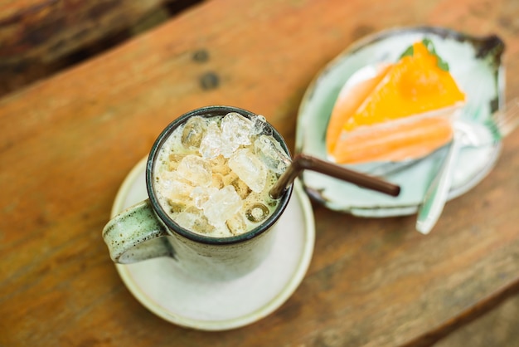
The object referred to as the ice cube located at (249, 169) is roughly 2.7 centimetres long.
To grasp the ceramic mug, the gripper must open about 9.4 centimetres.
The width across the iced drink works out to 7.5 centimetres.
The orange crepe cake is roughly 7.2 centimetres across.
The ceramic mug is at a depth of 44.4 centimetres.
